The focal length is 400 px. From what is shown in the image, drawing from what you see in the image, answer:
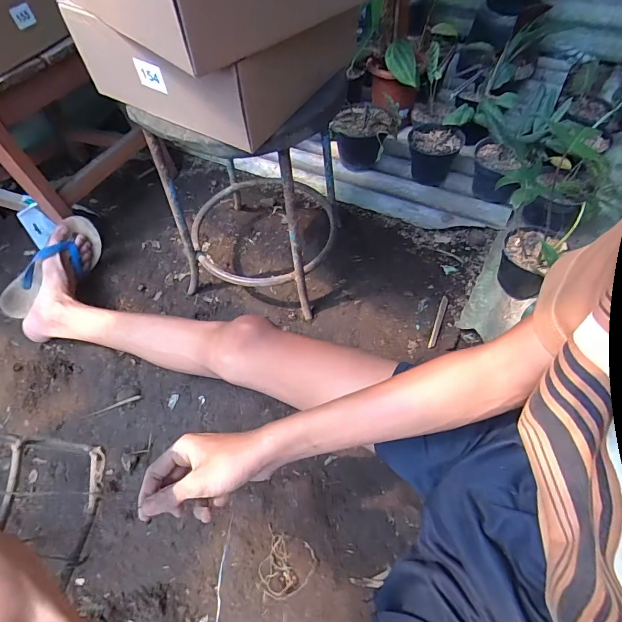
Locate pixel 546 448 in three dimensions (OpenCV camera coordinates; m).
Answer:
(0.204, 0.119, 0.344)

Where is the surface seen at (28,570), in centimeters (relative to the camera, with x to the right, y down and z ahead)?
(-16.3, 15.0, 22.9)

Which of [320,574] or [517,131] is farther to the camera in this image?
[517,131]

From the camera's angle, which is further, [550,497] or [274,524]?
[274,524]

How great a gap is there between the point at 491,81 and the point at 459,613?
1138 millimetres

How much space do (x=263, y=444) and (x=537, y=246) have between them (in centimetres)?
62.8

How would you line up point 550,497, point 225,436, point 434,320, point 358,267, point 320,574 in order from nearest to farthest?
point 550,497 → point 225,436 → point 320,574 → point 434,320 → point 358,267

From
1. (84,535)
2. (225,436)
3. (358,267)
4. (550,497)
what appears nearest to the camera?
(84,535)

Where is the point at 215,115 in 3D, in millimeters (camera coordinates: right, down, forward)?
(-109, -224, 452)

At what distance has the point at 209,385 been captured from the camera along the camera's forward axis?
0.736m

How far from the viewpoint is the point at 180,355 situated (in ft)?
2.125

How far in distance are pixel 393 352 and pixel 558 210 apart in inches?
16.79

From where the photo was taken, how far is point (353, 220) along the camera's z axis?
952 millimetres

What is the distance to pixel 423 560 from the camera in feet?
1.483

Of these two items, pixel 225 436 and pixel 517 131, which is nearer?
pixel 225 436

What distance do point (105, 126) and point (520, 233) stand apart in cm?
108.7

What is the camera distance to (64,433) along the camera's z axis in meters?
0.690

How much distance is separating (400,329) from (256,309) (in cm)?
29.7

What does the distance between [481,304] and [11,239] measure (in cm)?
108.5

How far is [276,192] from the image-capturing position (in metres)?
1.014

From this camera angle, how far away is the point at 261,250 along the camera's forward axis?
0.919 metres

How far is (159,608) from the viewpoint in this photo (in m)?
0.547

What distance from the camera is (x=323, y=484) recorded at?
63.5 centimetres
